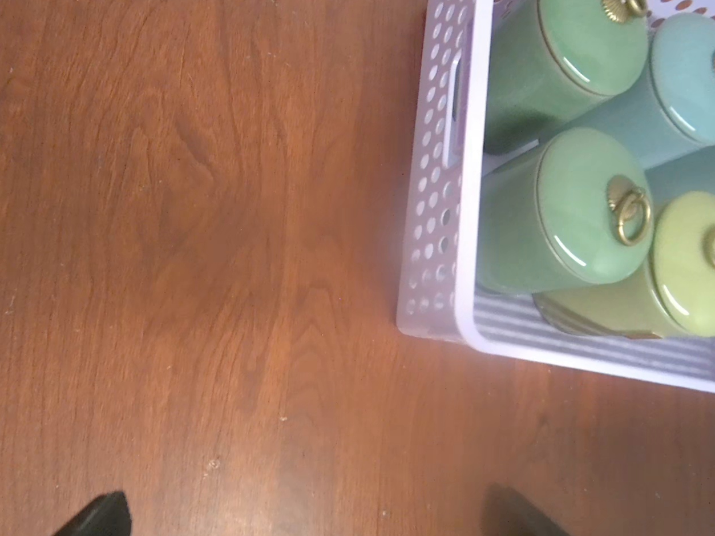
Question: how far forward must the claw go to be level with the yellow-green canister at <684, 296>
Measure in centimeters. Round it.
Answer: 12 centimeters

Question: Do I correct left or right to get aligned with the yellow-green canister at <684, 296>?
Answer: Right

